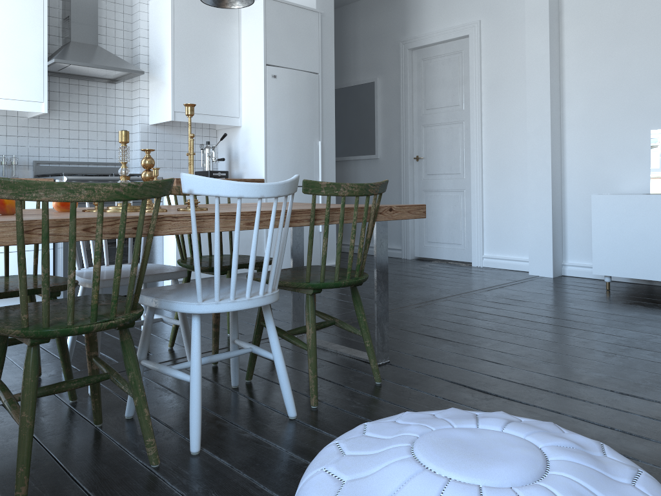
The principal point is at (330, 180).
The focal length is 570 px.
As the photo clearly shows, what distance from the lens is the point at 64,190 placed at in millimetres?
1413

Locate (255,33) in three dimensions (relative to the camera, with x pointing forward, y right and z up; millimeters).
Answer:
(4691, -615, 1207)

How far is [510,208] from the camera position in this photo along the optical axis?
17.9ft

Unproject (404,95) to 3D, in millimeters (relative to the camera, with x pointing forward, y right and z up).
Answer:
(6411, 834, 957)

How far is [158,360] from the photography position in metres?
2.62

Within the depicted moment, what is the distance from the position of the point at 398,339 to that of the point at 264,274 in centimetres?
136

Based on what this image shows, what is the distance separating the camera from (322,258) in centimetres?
211

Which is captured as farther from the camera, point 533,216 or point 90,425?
point 533,216

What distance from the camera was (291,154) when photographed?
4757mm

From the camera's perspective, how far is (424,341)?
2930 mm

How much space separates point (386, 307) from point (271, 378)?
602 millimetres

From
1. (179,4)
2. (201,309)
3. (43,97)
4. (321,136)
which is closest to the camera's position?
(201,309)

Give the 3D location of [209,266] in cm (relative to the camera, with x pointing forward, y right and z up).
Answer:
(259, -55, -39)

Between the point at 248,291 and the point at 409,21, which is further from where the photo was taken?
the point at 409,21

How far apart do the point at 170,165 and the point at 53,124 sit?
0.94 m

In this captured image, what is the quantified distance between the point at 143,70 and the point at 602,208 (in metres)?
3.77

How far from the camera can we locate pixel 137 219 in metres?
1.64

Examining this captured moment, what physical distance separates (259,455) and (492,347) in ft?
4.98

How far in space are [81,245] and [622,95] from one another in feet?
14.0

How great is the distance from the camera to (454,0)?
5.95 m

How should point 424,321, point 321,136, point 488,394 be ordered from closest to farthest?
point 488,394
point 424,321
point 321,136

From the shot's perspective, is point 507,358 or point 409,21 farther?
point 409,21

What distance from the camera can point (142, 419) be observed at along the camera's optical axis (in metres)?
1.62
